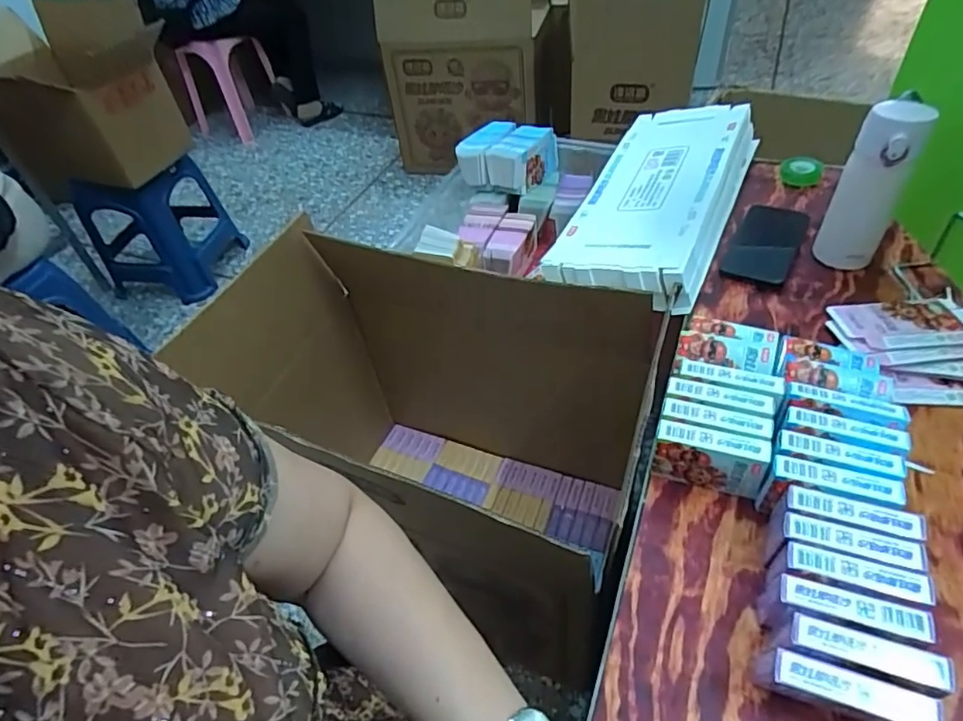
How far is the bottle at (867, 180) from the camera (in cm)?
66.5
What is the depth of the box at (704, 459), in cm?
51.4
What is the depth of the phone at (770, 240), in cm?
74.7
